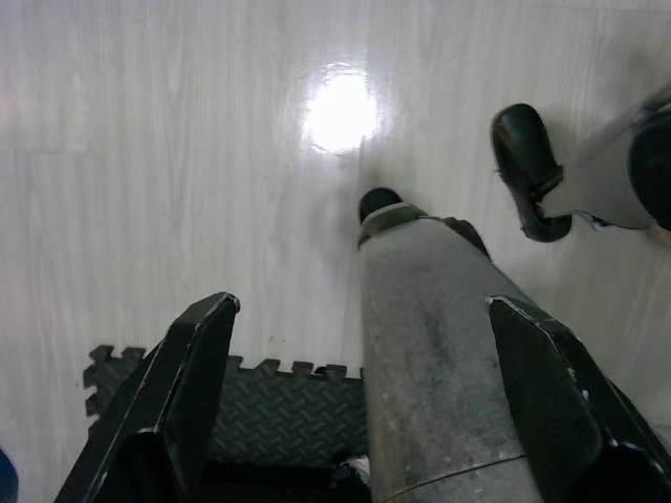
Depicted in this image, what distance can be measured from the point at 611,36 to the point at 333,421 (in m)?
0.671

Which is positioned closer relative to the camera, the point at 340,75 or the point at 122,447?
the point at 122,447

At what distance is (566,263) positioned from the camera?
62.0 cm

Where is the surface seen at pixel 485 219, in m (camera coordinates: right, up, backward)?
(0.211, 0.045, -0.612)

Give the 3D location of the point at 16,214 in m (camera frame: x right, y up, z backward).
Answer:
(-0.492, 0.056, -0.648)

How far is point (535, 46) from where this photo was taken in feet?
1.789

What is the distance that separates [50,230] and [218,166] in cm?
28.3

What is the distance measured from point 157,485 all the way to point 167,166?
60.9cm

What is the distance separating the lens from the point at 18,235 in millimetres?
652

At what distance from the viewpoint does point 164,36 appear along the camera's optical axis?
1.897 feet

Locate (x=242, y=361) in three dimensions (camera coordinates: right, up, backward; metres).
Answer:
(-0.154, -0.177, -0.683)

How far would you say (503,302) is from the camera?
10.4 centimetres

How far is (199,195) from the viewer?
0.621 meters

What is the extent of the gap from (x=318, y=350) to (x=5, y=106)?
1.913ft

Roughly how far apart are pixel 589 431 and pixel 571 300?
64.5 centimetres

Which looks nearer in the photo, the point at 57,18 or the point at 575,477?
the point at 575,477

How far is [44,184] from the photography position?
637 mm

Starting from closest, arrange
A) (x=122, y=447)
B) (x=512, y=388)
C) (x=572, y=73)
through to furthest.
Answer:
(x=122, y=447), (x=512, y=388), (x=572, y=73)

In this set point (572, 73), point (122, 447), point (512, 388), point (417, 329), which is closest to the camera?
point (122, 447)

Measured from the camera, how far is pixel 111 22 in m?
0.574

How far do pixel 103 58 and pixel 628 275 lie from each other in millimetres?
812

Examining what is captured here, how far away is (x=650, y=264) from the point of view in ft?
2.018

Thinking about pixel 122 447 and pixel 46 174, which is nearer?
pixel 122 447
